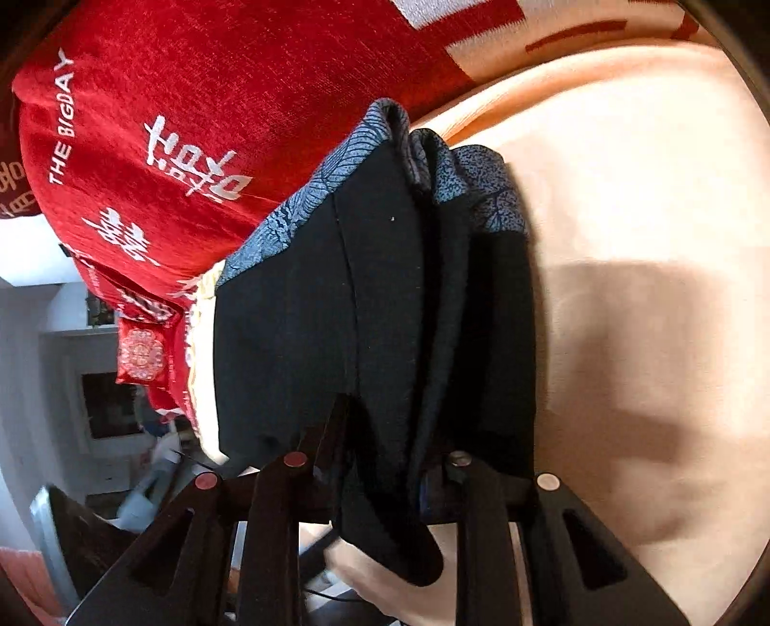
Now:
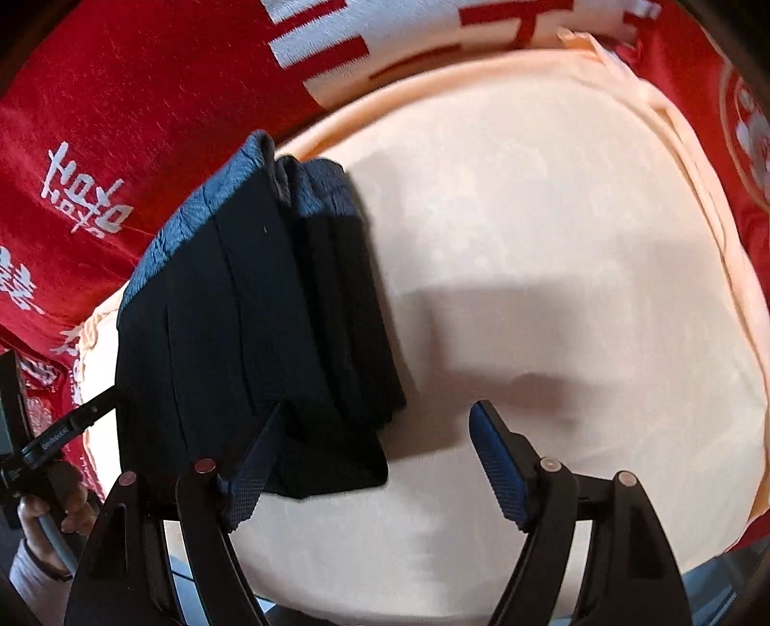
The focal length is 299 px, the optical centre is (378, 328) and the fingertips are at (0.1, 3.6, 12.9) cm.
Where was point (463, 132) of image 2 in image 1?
[640, 128]
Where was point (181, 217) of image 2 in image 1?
[300, 191]
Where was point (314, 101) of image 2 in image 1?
[461, 70]
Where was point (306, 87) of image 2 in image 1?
[449, 53]
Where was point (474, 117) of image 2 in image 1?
[650, 112]
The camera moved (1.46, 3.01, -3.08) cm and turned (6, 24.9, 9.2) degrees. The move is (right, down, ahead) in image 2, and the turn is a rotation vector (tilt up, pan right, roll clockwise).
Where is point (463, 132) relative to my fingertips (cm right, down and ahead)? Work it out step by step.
In image 1: (640, 128)
Lens distortion: too large to triangulate
Estimated depth: about 16.4 cm
Right of the camera: about 5.8 cm
Down from the camera: about -13.3 cm
Offset = (right, down, depth) - fingertips = (5.8, -13.3, 16.4) - (0.1, 3.6, 12.9) = (5.7, -16.9, 3.5) cm
If I closed now, would that point be between the fingertips? no
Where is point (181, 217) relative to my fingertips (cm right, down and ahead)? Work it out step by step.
In image 1: (300, 191)
Lens distortion: too large to triangulate
Estimated depth: about 14.9 cm
Right of the camera: about -12.5 cm
Down from the camera: about -7.0 cm
Offset = (right, down, depth) - fingertips = (-12.5, -7.0, 14.9) - (0.1, 3.6, 12.9) = (-12.6, -10.6, 2.0) cm
If I closed now, would that point be between the fingertips? no
